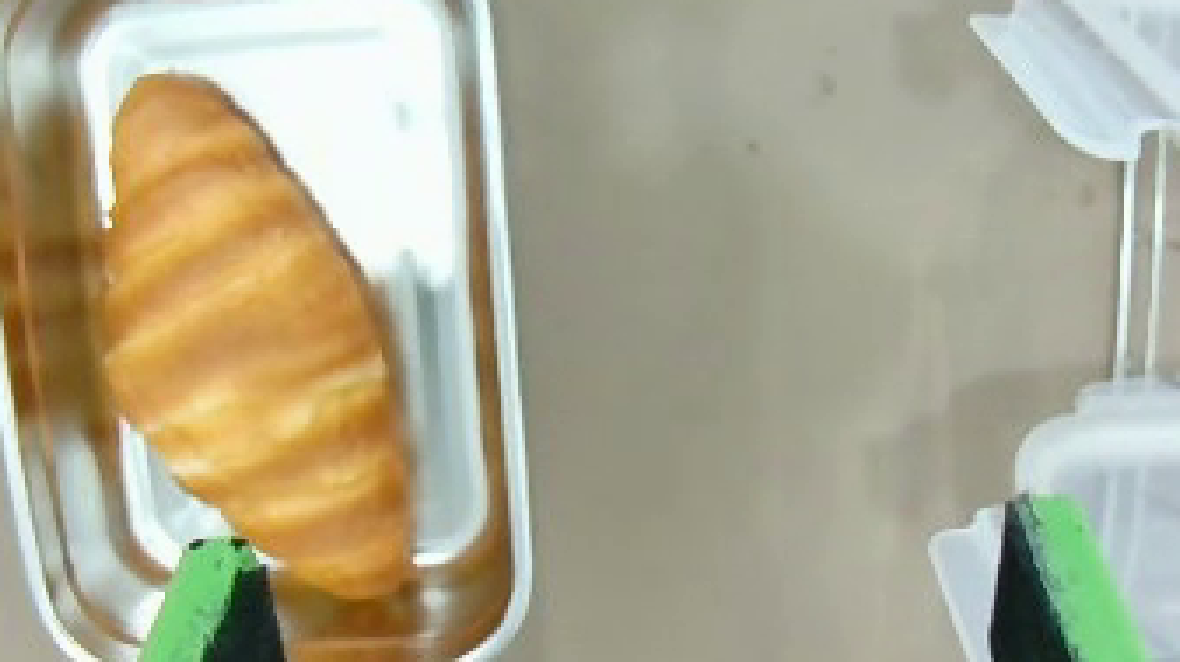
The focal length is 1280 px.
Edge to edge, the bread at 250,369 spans 3 in.
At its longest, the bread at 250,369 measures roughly 5 in.
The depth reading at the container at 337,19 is 13 in.
